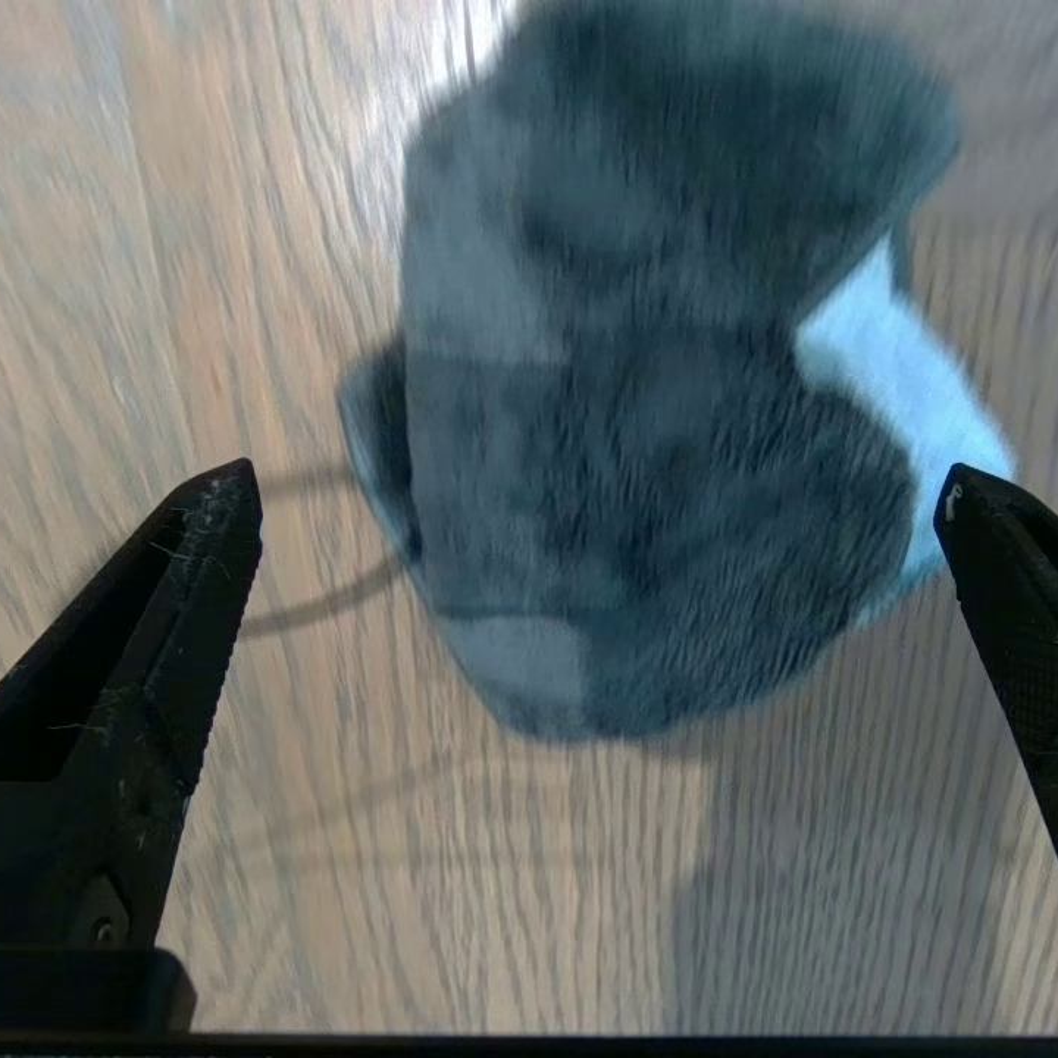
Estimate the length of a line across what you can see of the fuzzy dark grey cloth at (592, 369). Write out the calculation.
Actual size ~ 12.2 cm
Endpoints: (341, 408), (918, 320)
Size in pixels = sqrt((918 - 341)**2 + (408 - 320)**2) = 584 px
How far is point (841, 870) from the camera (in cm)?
27.3
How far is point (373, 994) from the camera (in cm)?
31.7
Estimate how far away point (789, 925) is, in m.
0.283
